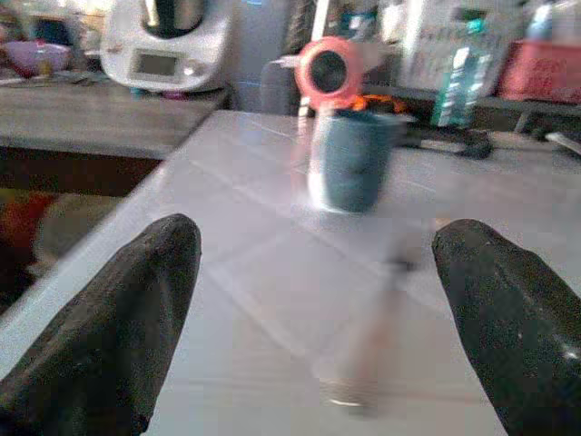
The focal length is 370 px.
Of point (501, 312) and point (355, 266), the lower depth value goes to point (501, 312).
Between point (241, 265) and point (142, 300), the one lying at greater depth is point (241, 265).
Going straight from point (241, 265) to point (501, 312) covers 7.7 inches.
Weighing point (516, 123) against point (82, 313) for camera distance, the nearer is point (82, 313).
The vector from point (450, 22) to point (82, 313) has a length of 30.4 inches.
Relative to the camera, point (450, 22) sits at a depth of 26.0 inches.
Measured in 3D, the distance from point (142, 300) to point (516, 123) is 33.8 inches.
